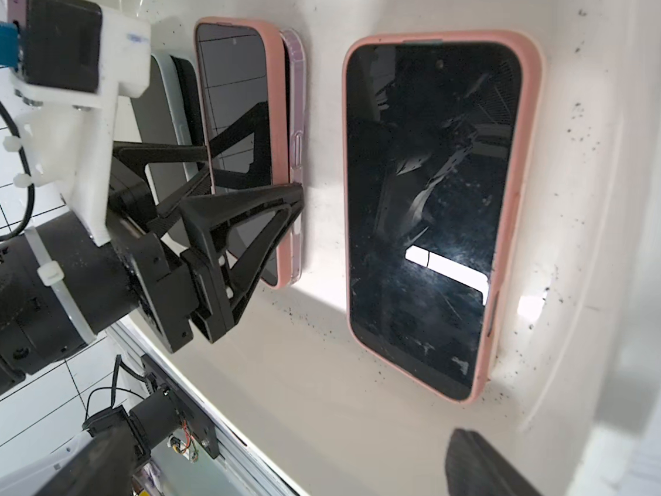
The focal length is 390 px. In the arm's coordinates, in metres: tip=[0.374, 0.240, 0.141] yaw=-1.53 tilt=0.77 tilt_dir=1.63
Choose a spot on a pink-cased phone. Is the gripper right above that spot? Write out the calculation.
Pink-cased phone: pixel (508, 38)
Spot straight below the gripper: (467, 277)
Error right in the picture ~ -0.003 m
Error up in the picture ~ 0.082 m
Picture right, in the arm's axes = (cos(yaw), sin(yaw)) = (cos(-1.53), sin(-1.53)) = (0.041, -0.999)
Picture up, in the arm's axes = (-sin(yaw), cos(yaw)) = (0.999, 0.041)
Move = error right * picture right + error up * picture up = -0.003 * (0.041, -0.999) + 0.082 * (0.999, 0.041) = (0.082, 0.006) m
New position = tip + move = (0.374, 0.240) + (0.082, 0.006) = (0.456, 0.246) m
Length of the move = sqrt(0.082**2 + 0.006**2) = 0.082 m
Lined up (within 0.02 m)? 0.082 >= 0.02, so no
